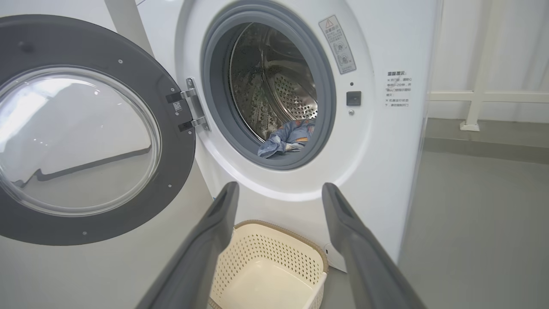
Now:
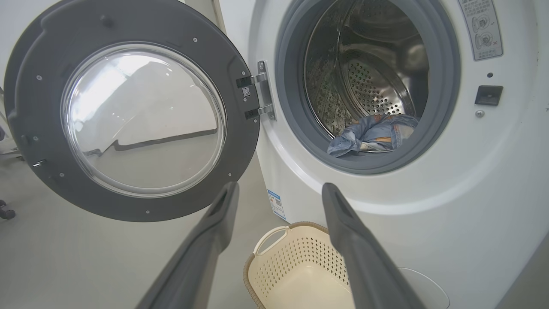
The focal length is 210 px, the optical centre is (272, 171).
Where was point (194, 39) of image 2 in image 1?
[120, 61]
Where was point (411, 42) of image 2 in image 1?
hidden
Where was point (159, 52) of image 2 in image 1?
[84, 74]
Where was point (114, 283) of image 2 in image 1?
out of view
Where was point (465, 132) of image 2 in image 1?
[345, 127]
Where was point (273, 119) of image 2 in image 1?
[208, 130]
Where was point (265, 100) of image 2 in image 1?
[198, 113]
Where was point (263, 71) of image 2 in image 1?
[192, 87]
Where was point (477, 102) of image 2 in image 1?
[347, 104]
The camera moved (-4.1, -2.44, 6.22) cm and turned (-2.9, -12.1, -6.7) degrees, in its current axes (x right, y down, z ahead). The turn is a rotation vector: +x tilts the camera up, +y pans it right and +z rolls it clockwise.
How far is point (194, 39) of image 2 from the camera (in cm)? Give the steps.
Match in image 1: (120, 61)
Lens distortion: small
Without the rotation = (120, 61) rotated by (2.9, 12.1, 6.7) degrees = (189, 47)
Shift in y = 47 - 39 = 8 px, too small to triangulate
Depth ≈ 40.6 cm
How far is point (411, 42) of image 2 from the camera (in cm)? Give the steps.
Match in image 1: hidden, so can't triangulate
Depth ≈ 54.7 cm
